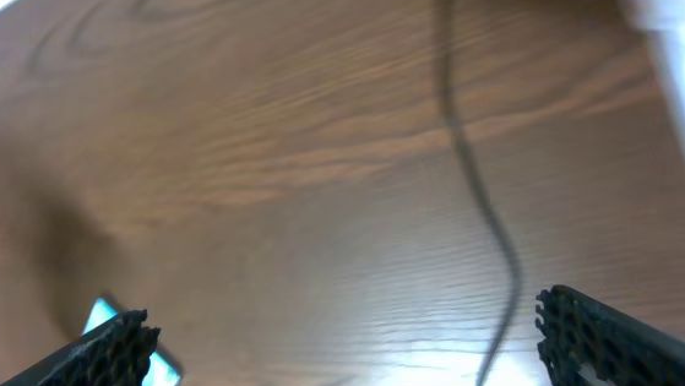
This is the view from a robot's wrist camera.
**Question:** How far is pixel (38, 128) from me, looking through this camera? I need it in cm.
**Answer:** 50.4 centimeters.

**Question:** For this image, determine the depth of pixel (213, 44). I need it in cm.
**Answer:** 40.5 centimeters.

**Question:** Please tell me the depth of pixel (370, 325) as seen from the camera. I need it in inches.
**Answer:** 14.0 inches.

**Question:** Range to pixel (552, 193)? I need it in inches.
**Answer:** 12.0 inches.

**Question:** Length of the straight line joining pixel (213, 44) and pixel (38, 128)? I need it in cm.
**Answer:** 29.2 centimeters.

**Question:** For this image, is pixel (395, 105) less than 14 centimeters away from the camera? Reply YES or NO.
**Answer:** NO.

